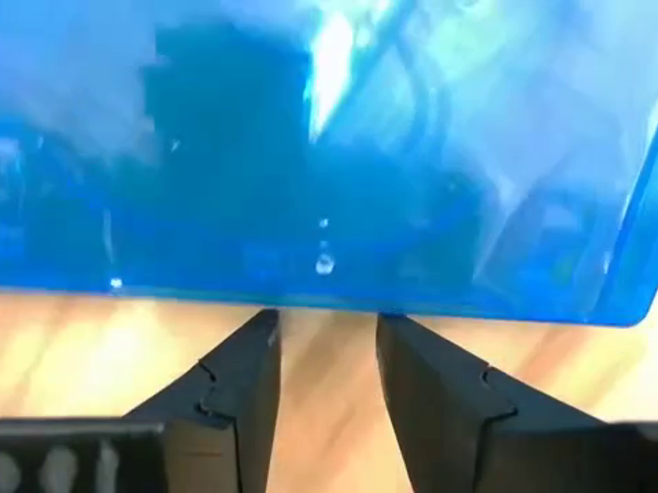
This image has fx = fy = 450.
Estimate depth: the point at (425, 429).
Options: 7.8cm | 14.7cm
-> 7.8cm
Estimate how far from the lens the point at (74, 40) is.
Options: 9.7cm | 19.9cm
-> 9.7cm
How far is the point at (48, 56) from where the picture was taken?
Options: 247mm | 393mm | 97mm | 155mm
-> 97mm
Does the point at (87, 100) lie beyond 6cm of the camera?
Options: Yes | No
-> Yes
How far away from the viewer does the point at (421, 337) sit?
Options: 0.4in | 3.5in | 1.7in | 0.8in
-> 3.5in
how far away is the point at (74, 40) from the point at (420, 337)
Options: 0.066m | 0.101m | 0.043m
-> 0.101m
